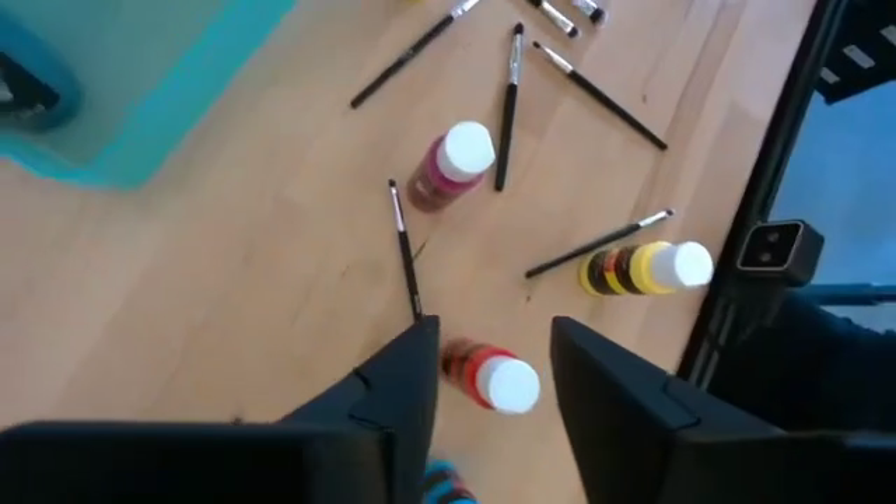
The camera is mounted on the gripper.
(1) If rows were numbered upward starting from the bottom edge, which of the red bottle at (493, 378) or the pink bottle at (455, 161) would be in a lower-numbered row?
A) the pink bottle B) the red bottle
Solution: B
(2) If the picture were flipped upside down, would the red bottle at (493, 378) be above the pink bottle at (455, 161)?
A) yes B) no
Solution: A
